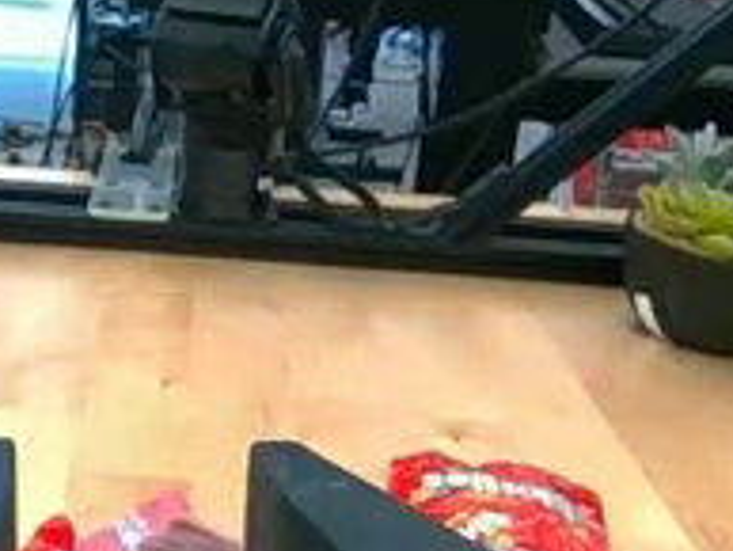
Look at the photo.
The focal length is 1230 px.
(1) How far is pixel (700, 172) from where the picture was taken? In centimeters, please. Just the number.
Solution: 71.1
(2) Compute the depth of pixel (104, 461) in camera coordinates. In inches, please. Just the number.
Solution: 19.4
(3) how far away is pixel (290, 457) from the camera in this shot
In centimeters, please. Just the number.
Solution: 10.1
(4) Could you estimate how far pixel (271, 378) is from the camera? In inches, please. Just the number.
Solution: 23.5
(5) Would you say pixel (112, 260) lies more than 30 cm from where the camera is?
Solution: Yes.
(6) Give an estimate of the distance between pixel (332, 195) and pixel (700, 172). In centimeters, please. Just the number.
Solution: 22.7
